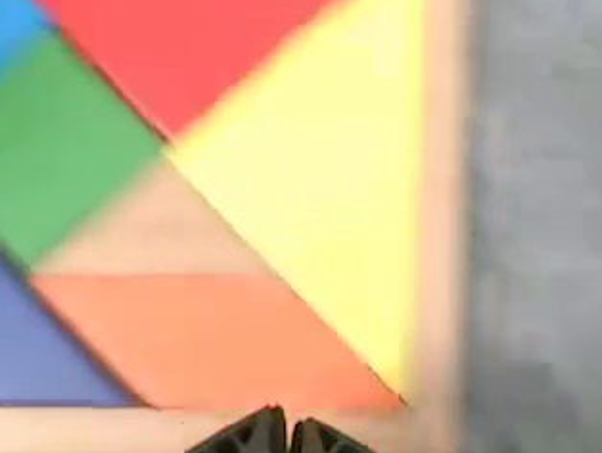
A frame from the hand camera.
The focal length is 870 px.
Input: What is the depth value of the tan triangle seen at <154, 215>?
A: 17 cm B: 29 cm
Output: A
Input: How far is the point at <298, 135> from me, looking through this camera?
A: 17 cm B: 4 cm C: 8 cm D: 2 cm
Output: A
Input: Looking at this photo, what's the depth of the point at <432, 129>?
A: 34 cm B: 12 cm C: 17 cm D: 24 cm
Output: C
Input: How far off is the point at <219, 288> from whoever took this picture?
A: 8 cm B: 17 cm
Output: B
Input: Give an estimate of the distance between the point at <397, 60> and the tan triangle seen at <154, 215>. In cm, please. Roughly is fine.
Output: 6 cm
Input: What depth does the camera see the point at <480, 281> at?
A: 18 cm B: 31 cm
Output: A
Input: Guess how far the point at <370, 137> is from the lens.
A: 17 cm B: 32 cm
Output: A
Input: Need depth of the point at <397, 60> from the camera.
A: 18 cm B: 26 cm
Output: A
